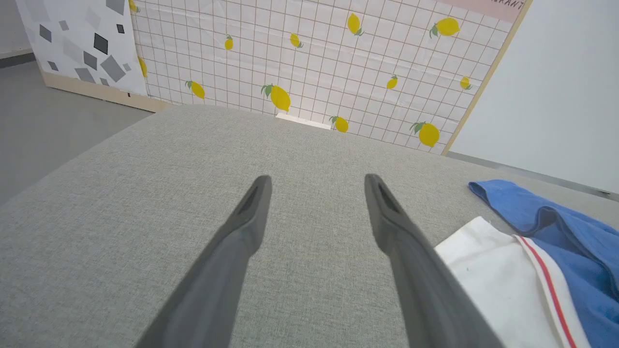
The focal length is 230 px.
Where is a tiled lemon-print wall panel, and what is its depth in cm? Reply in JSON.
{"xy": [338, 62], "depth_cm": 78.3}
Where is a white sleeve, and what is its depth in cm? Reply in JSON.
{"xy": [493, 276], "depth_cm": 19.7}
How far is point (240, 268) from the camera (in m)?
0.072
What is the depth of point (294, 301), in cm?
16.4
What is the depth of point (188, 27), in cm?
78.5
